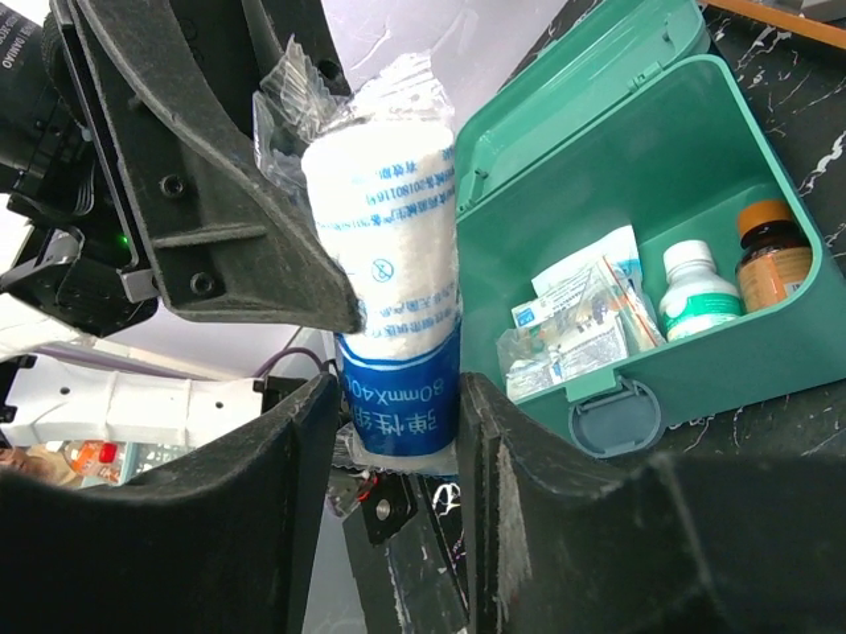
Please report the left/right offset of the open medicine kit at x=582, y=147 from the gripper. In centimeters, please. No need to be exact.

11 cm to the right

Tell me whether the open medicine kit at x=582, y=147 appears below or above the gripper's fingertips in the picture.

above

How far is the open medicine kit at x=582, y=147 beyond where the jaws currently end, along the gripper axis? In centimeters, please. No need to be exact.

21 cm

